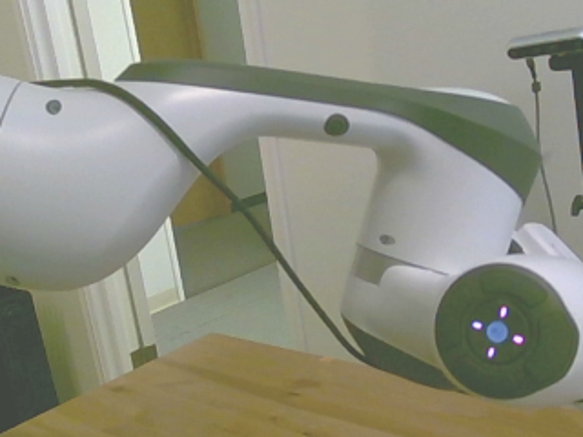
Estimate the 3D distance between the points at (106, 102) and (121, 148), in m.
0.027
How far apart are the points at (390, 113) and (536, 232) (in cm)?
18.8
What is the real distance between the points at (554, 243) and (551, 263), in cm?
19.3
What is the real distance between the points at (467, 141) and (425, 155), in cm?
2.5
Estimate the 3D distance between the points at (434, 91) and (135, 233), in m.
0.192
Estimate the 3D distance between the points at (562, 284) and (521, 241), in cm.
18.2
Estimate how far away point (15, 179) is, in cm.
33.8
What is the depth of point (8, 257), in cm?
35.2
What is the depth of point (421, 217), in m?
0.419
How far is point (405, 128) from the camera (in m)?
0.412
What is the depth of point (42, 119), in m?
0.349
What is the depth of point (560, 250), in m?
0.547
